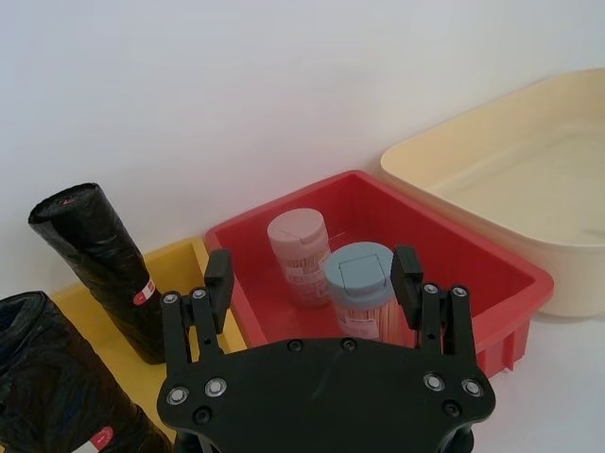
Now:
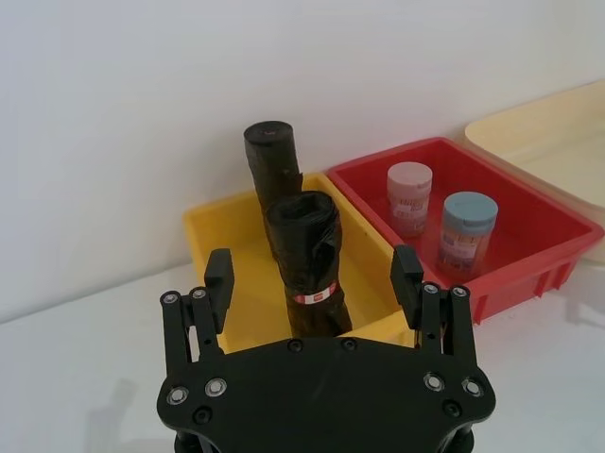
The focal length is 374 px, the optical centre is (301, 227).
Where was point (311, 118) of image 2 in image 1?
[161, 171]
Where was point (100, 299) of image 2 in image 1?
out of view
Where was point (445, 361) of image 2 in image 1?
on the gripper
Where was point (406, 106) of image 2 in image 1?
[298, 139]
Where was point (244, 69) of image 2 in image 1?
[37, 120]
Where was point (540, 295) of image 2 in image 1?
hidden
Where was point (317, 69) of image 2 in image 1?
[151, 109]
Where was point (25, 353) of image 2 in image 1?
out of view
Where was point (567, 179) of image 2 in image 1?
[525, 202]
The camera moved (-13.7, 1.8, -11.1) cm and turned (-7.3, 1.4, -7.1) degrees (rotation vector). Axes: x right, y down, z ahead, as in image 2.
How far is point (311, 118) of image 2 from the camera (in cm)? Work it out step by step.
Same point in image 1: (161, 171)
Lens distortion: small
Without the rotation = (161, 171) rotated by (7.3, -1.4, 7.1) degrees = (157, 102)
Parallax in x = 157 − 311 = -154 px
Pixels from centre = 157 − 301 = -144 px
Depth = (focal length × move right − pixels from centre × move ahead) ÷ parallax = (374 × (-13.7) − (-144) × (-11.1)) ÷ (-154) = (-5123.8 − 1598.4) ÷ (-154) = -6722.2 ÷ (-154) = 43.7 cm
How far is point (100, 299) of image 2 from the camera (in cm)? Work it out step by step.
Same point in image 1: out of view, so can't triangulate
Depth ≈ 42.8 cm
